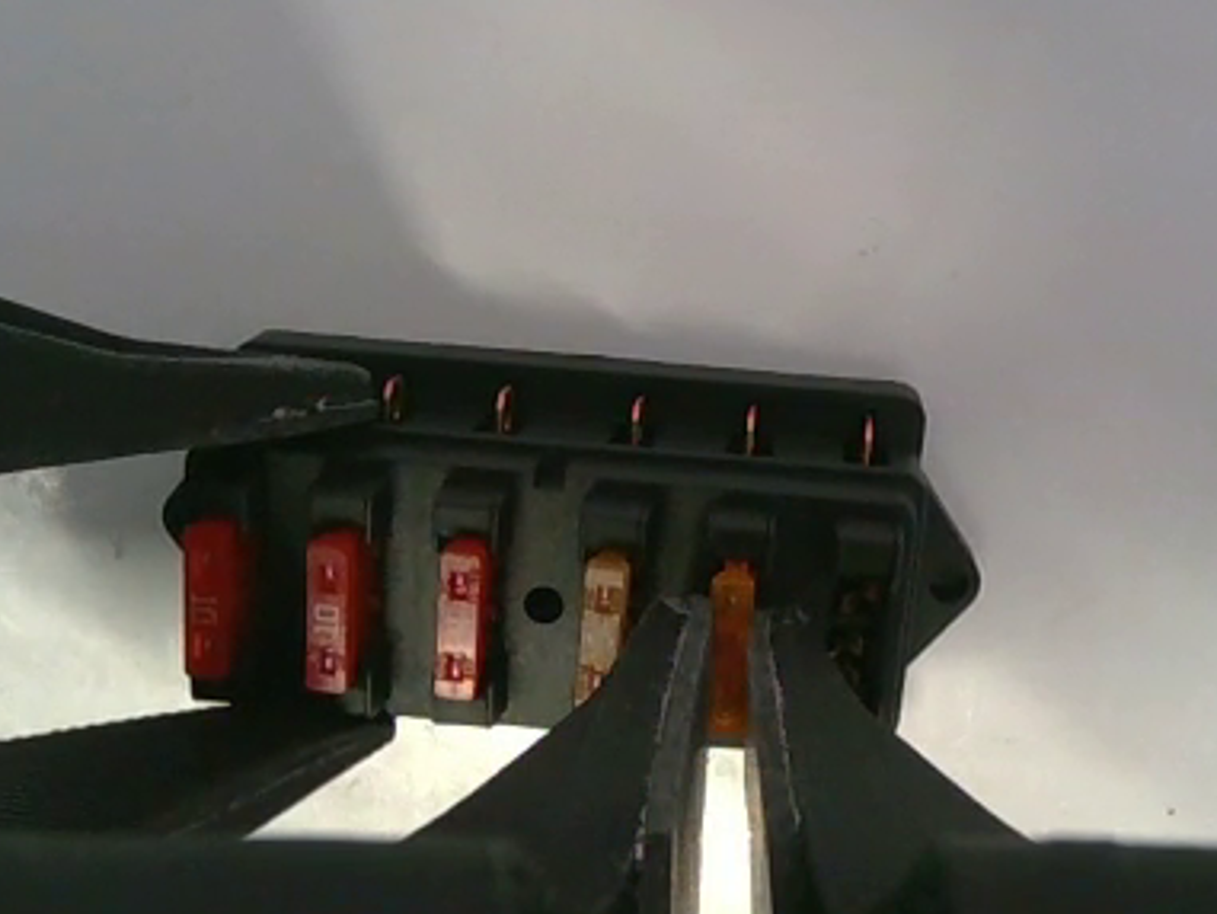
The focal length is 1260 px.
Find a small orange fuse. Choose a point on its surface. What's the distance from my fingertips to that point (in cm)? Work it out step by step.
Where the fingertips would meet: at (702, 631), depth ≈ 14.9 cm
Small orange fuse: at (736, 583), depth ≈ 14.7 cm
Forward = object depth − fingertip depth = 14.7 − 14.9 = -0.2 cm
Right of the fingertips ≈ 0.4 cm
Down from the fingertips ≈ -0.6 cm
Distance = √(forward² + right² + down²) = √((-0.2)² + 0.4² + (-0.6)²) = 0.7 cm
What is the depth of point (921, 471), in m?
0.163
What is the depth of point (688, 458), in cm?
15.3
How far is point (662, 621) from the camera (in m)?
0.134
